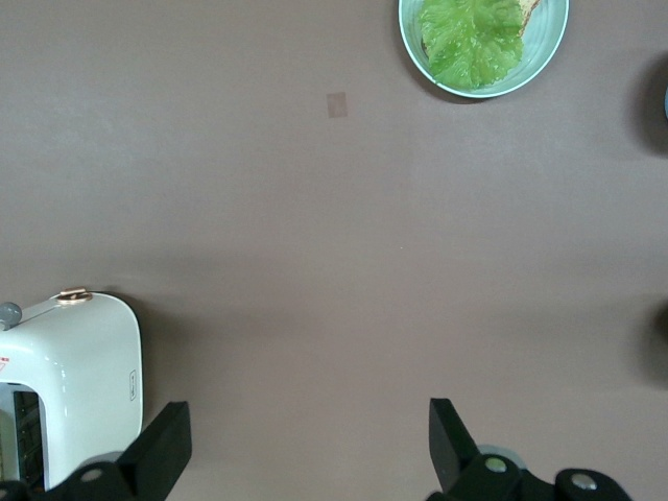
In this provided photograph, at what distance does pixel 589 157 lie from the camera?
51.6cm

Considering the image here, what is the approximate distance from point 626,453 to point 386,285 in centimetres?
43.3

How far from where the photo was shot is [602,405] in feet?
1.874

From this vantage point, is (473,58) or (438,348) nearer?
(473,58)

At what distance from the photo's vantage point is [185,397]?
0.576 meters

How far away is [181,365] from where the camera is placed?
22.38 inches

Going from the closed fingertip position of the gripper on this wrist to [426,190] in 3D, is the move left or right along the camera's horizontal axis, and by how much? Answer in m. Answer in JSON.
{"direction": "right", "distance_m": 0.126}

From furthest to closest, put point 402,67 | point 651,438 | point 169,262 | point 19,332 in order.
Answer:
point 651,438 → point 169,262 → point 402,67 → point 19,332

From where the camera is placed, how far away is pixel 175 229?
1.756ft

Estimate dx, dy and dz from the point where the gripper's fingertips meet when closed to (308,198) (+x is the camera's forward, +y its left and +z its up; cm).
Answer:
(36.3, 2.7, 13.5)

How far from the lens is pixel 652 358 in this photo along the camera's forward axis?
56.0 centimetres

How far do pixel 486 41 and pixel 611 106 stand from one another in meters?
0.188

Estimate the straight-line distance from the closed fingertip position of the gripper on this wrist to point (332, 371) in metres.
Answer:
0.415

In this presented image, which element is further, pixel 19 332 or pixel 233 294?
pixel 233 294

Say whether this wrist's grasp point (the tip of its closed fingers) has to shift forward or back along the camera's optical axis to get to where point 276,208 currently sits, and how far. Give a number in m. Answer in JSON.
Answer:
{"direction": "forward", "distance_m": 0.365}

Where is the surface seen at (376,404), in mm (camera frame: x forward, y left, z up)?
(575, -55, -213)

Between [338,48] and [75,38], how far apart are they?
32.6 centimetres

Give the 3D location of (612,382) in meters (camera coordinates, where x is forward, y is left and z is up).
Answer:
(0.565, -0.388, -0.180)

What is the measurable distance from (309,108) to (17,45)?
1.213ft

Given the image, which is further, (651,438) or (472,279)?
(651,438)

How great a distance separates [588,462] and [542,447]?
7.3 cm

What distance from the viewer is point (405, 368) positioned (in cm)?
56.5

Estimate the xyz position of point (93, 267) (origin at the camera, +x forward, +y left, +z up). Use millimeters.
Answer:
(546, 331, -17)

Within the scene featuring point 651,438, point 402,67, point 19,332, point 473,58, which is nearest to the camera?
point 19,332

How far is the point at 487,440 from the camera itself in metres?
0.582

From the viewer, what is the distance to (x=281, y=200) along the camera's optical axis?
528 millimetres

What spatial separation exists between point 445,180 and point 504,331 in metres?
0.224
